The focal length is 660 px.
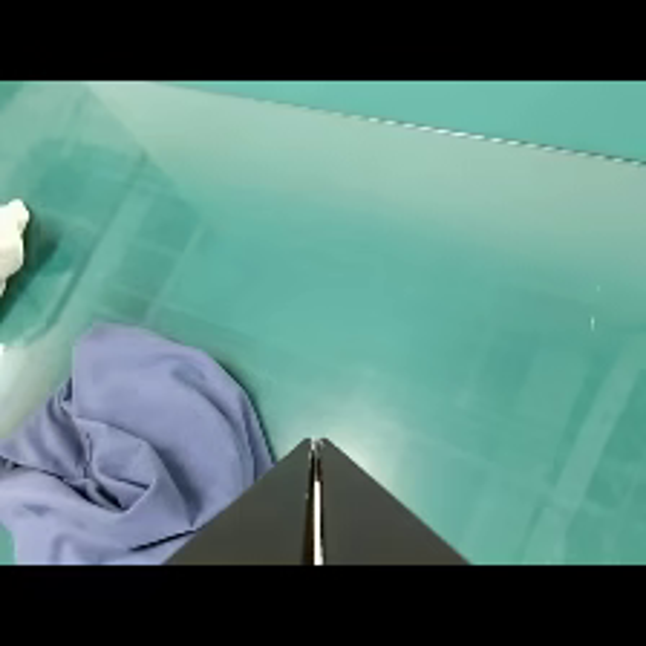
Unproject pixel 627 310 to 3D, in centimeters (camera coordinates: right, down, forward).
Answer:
(27.7, -3.9, 53.0)

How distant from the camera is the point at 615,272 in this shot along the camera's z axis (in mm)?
542

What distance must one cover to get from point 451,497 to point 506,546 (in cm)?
5.4

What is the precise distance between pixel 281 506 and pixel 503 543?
0.431 meters

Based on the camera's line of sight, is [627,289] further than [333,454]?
Yes

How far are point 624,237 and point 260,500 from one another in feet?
1.727

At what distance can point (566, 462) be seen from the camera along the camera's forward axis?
1.667ft

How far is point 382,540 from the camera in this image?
11.0 centimetres

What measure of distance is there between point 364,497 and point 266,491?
0.020m

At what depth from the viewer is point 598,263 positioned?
0.550 m

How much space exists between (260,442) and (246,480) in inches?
1.40

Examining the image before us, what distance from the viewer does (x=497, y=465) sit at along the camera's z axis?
0.525 meters

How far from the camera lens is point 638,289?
532 mm

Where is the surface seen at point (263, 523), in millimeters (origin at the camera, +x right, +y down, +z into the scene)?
(-3, 29, 118)

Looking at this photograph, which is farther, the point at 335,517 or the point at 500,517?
the point at 500,517

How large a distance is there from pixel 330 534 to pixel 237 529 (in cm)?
1.7

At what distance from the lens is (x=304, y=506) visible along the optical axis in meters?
0.136

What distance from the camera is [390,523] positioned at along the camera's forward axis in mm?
116

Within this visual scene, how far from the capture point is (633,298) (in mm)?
531

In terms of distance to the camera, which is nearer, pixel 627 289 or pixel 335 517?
pixel 335 517

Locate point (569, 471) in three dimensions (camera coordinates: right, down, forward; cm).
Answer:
(22.1, 8.6, 50.6)
